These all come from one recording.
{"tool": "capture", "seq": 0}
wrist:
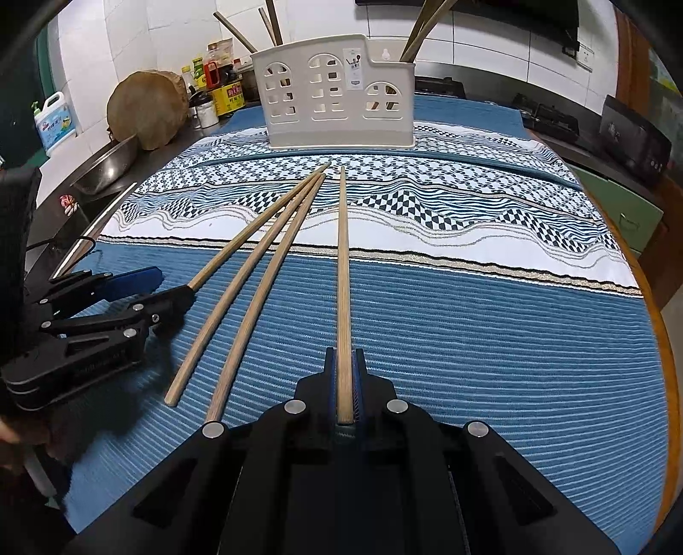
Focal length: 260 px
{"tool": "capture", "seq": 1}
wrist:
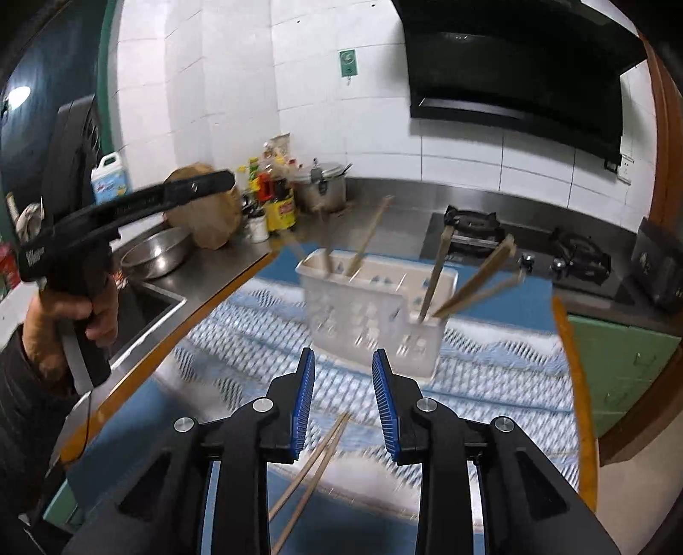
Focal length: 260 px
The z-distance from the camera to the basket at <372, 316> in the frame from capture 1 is 308 millimeters.
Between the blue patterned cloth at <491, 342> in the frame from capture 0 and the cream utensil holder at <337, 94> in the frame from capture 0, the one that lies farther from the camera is the cream utensil holder.
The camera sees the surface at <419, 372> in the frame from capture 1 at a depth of 330 millimeters.
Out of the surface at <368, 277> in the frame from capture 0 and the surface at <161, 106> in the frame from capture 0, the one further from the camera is the surface at <161, 106> in the frame from capture 0.
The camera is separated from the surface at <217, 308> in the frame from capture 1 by 515 millimeters.
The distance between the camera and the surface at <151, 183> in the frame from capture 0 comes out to 333 millimeters.
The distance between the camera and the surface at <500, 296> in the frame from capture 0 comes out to 143 millimeters.
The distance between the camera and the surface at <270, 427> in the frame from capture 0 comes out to 70 millimeters.
